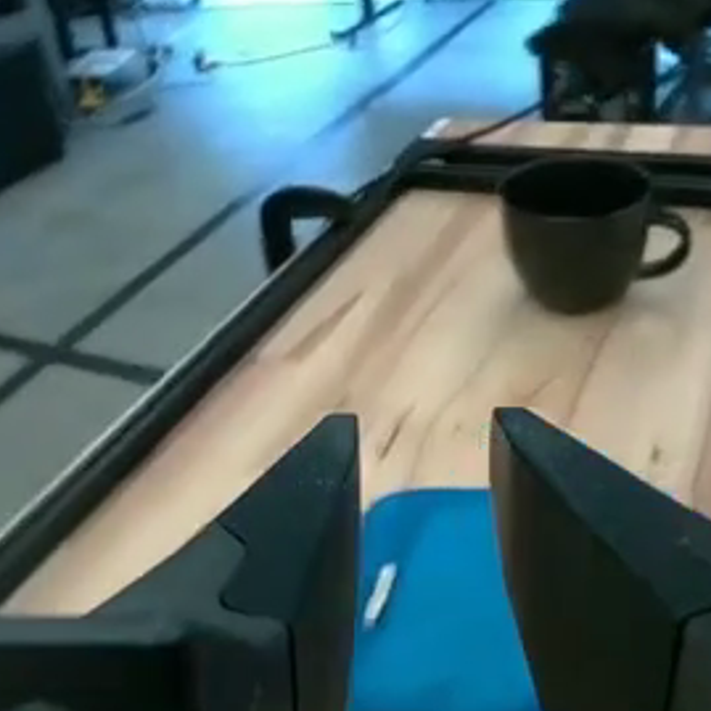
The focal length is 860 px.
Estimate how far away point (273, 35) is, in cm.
519.4
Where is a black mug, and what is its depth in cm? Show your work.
Location: (564, 194)
Opposite edges: (515, 265), (651, 188)
Size in the image = √((651 - 515)² + (265 - 188)²) = 156 px
Actual size ≈ 11.2 cm
Depth = focal length · actual size / size in the image = 860 · 11.2 / 156 = 61.7 cm
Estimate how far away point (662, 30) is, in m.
0.483
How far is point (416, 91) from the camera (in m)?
3.951
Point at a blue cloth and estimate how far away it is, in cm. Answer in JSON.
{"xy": [442, 683], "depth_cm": 37.7}
